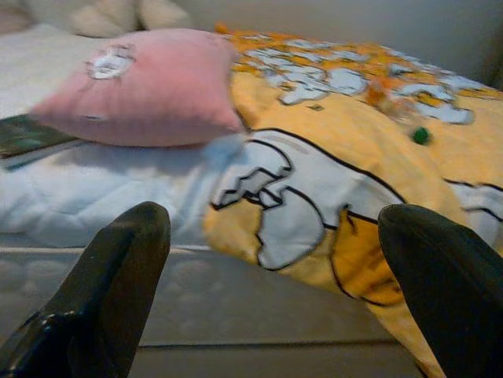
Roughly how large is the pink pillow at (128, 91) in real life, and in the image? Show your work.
Real size ≈ 24.9 cm
Edge pixels: (45, 99), (228, 82)
Size in the image = √((228 − 45)² + (99 − 82)²) = 184 px
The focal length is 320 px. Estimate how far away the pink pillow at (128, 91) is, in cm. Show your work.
Depth = focal length × real size / size in the image = 320 × 24.9 / 184 = 43.3 cm
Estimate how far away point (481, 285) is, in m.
0.062
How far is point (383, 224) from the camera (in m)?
0.101
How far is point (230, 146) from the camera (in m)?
0.488
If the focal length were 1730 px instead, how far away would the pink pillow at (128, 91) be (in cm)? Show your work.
Depth = focal length × real size / size in the image = 1730 × 24.9 / 184 = 234.1 cm
